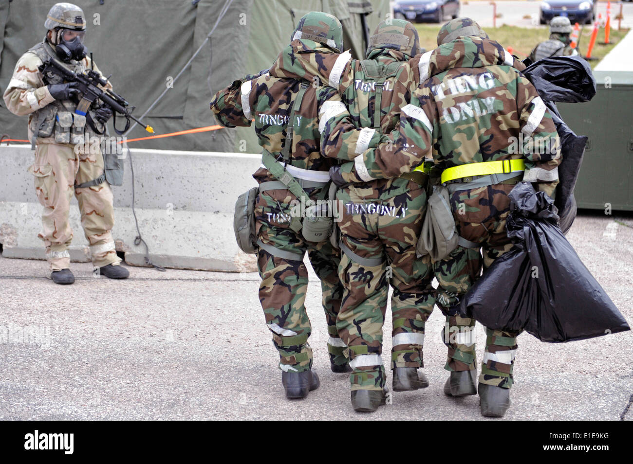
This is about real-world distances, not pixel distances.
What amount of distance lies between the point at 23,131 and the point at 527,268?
6.94m

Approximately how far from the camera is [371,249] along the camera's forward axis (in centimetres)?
374

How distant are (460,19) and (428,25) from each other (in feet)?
67.1

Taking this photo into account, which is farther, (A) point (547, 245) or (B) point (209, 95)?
(B) point (209, 95)

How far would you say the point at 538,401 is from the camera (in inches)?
152

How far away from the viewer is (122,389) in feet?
13.3

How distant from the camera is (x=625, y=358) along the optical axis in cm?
446

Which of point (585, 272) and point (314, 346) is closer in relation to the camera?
point (585, 272)

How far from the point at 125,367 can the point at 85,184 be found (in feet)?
7.73

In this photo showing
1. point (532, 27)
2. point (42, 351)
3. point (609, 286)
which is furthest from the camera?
point (532, 27)

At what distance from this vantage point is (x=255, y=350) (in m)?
4.73

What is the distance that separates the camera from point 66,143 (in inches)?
235

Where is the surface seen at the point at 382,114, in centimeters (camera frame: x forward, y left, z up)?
(364, -34, 61)

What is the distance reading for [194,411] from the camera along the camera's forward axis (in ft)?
12.4

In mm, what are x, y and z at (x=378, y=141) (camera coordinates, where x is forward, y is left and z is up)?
(3545, -309, 453)

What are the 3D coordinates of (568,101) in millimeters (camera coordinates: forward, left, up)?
(3572, -1276, 658)

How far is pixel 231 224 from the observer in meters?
6.39

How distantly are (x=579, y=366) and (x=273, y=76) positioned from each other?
256cm

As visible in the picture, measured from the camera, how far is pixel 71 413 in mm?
3744

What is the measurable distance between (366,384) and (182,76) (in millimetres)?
5176

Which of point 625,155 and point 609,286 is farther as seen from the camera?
point 625,155

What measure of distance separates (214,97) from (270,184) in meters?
0.66

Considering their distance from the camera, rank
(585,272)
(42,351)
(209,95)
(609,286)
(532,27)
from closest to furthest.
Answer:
(585,272) → (42,351) → (609,286) → (209,95) → (532,27)
